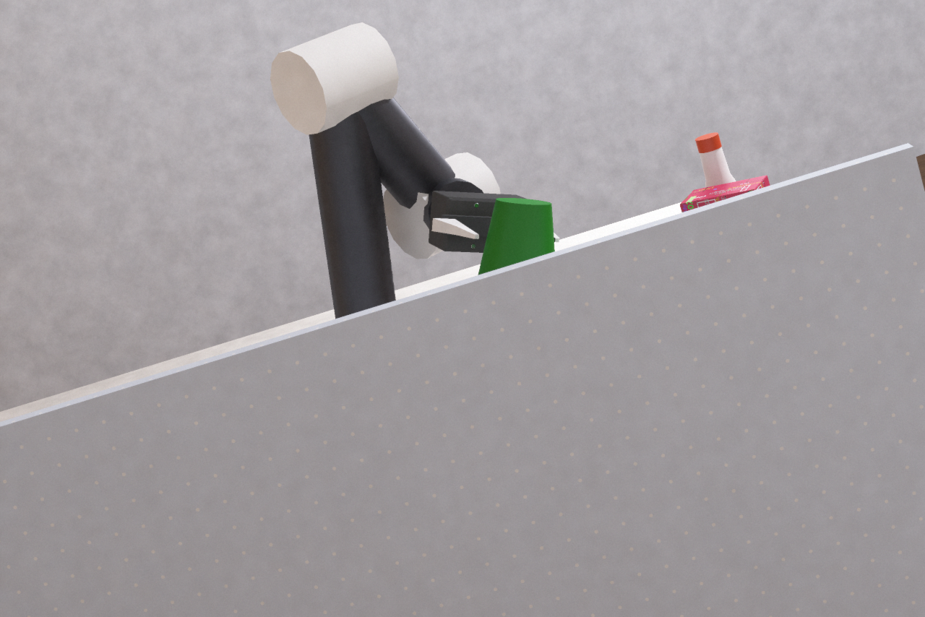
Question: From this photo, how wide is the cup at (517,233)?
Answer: 0.2 ft

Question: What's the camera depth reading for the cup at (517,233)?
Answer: 5.9 ft

